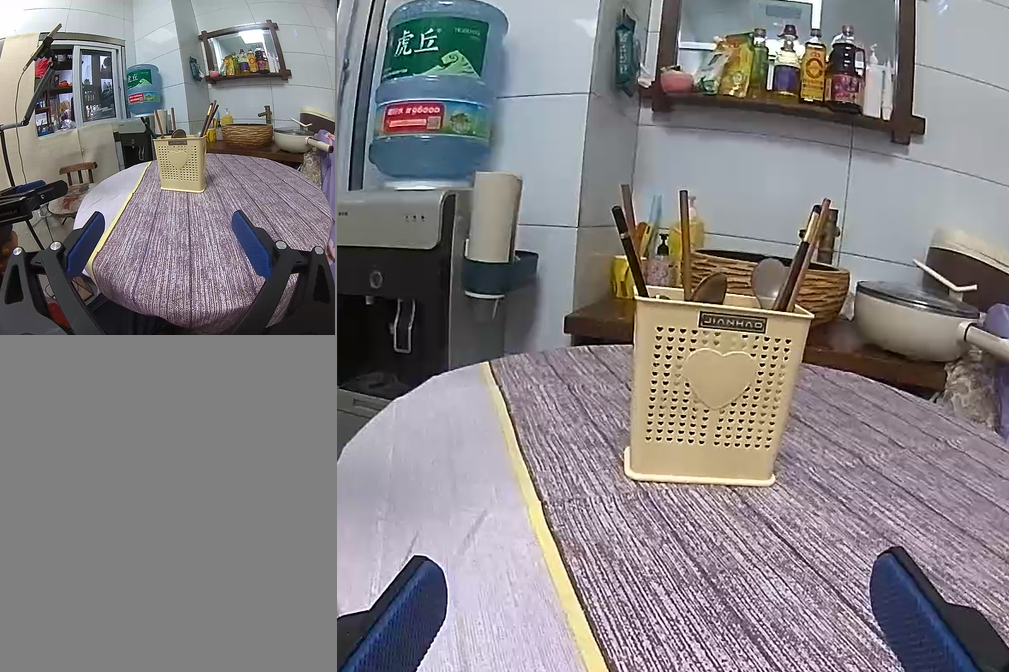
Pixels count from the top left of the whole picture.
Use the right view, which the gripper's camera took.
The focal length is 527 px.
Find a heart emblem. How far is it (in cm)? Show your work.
Position in the image: (713, 392)
Edge pixels: (695, 395), (740, 350)
Size in pixels = √((740 - 695)² + (395 - 350)²) = 64 px
Actual size ≈ 5.0 cm
Depth = focal length · actual size / size in pixels = 527 · 5.0 / 64 = 41.2 cm
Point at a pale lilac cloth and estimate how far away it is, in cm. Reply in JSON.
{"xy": [472, 530], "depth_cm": 34.6}
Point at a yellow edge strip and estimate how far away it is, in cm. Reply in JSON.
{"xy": [562, 585], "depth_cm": 30.7}
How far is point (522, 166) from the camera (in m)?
1.034
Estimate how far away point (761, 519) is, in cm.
40.0
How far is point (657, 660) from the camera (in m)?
0.257
